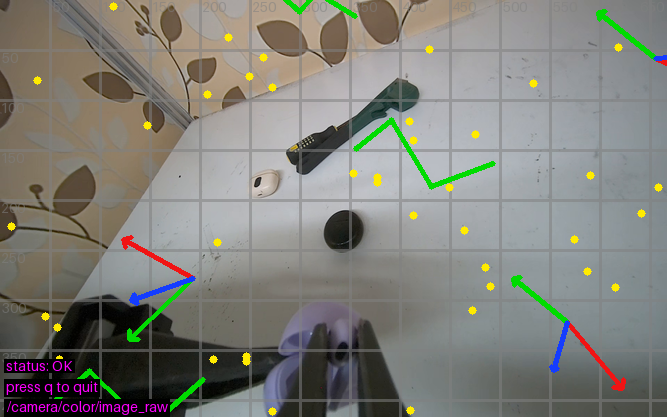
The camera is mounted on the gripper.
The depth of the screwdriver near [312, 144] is 38.2 centimeters.
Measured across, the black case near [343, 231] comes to 4.9 centimeters.
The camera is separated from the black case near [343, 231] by 27.3 centimeters.
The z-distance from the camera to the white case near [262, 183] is 37.5 centimeters.
